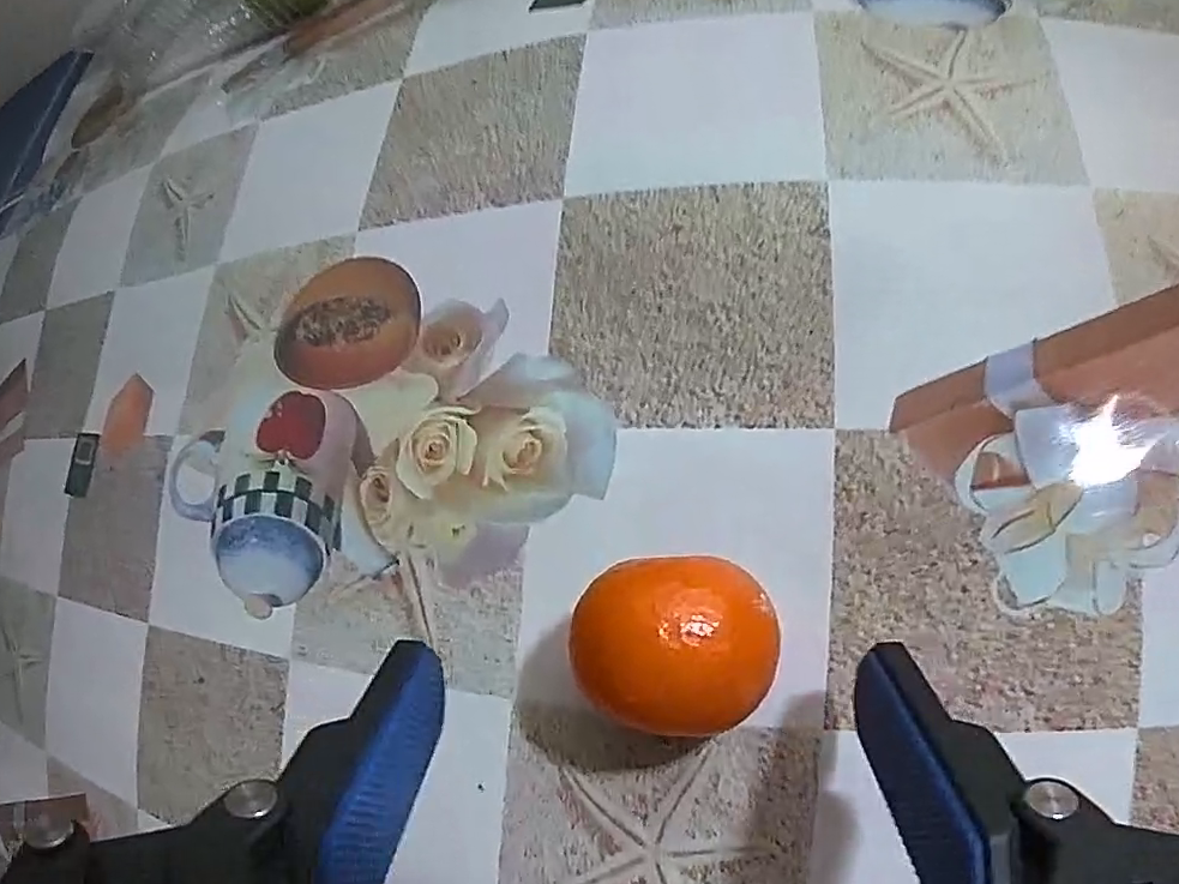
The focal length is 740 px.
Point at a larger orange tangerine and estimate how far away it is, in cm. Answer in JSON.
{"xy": [669, 643], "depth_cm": 11.5}
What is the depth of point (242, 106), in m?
0.243
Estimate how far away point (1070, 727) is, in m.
0.122
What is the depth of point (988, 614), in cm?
13.2
